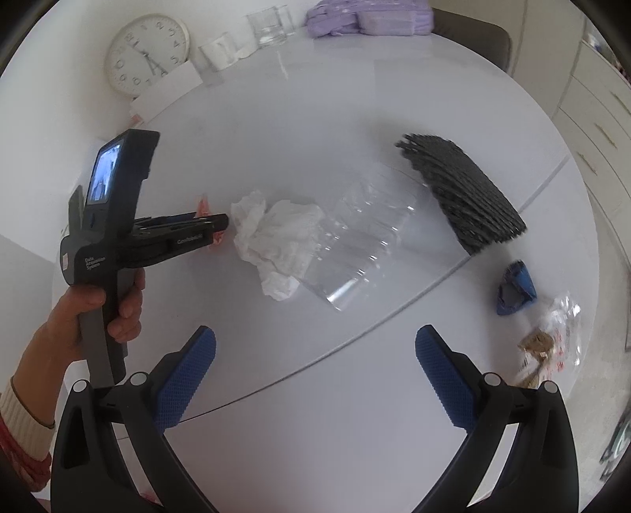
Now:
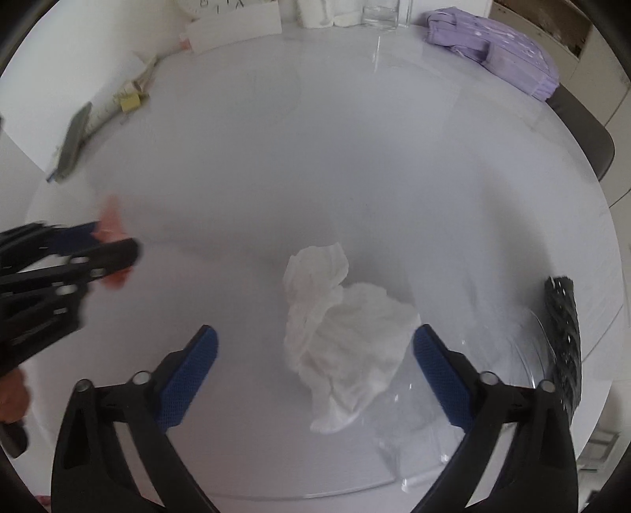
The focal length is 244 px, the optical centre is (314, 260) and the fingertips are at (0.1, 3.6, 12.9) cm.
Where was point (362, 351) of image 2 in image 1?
[281, 234]
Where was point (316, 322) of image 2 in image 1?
[253, 231]
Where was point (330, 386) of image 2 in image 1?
[273, 266]
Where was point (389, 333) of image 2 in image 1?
[296, 220]
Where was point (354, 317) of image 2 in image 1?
[273, 219]
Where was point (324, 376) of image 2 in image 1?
[267, 261]
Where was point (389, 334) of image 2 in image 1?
[294, 219]
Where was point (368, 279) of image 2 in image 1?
[281, 199]
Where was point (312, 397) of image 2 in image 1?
[258, 269]
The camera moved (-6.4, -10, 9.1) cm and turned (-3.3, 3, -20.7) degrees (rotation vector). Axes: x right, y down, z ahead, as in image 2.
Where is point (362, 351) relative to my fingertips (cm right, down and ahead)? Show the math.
Same point in image 1: (281, 234)
Lens distortion: small
Corrected for the turn = (281, 234) rotated by (3.3, -3, 20.7) degrees = (282, 207)
Disparity in y = 207 − 351 = -144 px
Pixels from centre = 207 − 260 = -53 px
Depth = (focal length × move down − pixels from centre × move ahead) ÷ disparity = (244 × (-10) − (-53) × 9.1) ÷ (-144) = (-2440 − (-482.3)) ÷ (-144) = -1957.7 ÷ (-144) = 13.6 cm
Right of the camera ≈ 2.8 cm
Down from the camera ≈ 5.4 cm
From the fingertips = (right, down, depth) − fingertips = (2.8, 5.4, 13.6) − (0.1, 3.6, 12.9) = (2.7, 1.8, 0.7) cm
If I closed now, would that point be between the fingertips? no
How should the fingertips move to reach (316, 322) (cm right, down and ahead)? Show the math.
Same point in image 1: (253, 231)
Lens distortion: small
Corrected for the turn = (253, 231) rotated by (3.3, -3, 20.7) degrees = (256, 194)
Disparity in y = 194 − 322 = -128 px
Pixels from centre = 194 − 260 = -66 px
Depth = (focal length × move down − pixels from centre × move ahead) ÷ disparity = (244 × (-10) − (-66) × 9.1) ÷ (-128) = (-2440 − (-600.6)) ÷ (-128) = -1839.4 ÷ (-128) = 14.4 cm
Right of the camera = (x − centre x) × depth ÷ focal length = (316 − 314) × 14.4 ÷ 244 = 0.1 cm
Down from the camera = (y − centre y) × depth ÷ focal length = (322 − 260) × 14.4 ÷ 244 = 3.7 cm
From the fingertips = (right, down, depth) − fingertips = (0.1, 3.7, 14.4) − (0.1, 3.6, 12.9) = (0.0, 0.1, 1.5) cm
If I closed now, would that point be between the fingertips? maybe
